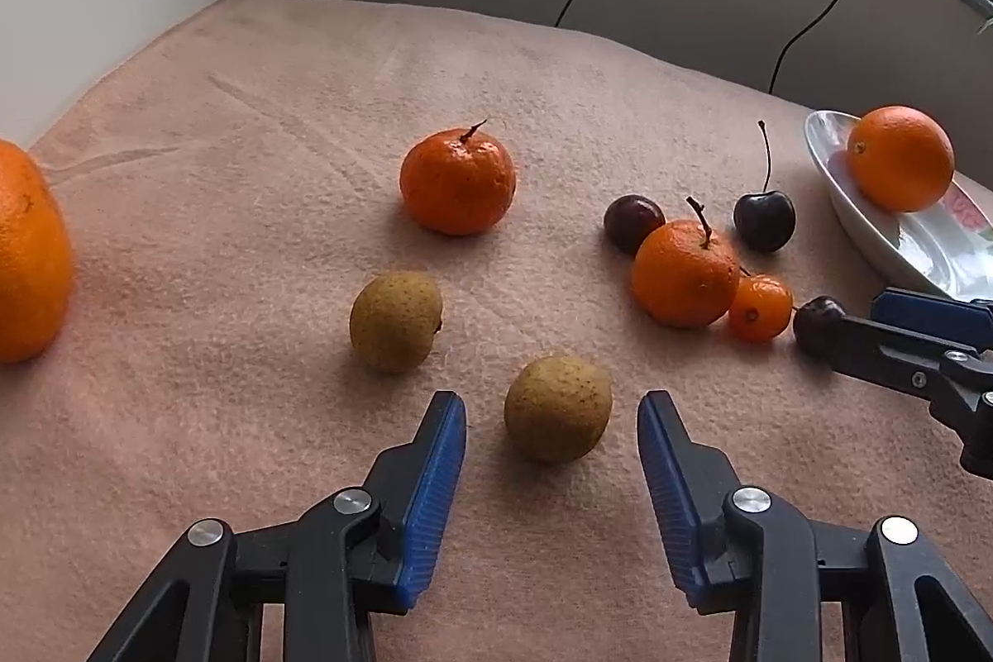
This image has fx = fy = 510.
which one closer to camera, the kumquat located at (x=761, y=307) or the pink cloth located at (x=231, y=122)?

the kumquat

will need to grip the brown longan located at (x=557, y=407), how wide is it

around 0.026 m

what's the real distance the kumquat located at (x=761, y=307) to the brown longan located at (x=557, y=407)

around 0.089 m

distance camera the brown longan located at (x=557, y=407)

around 0.118 m

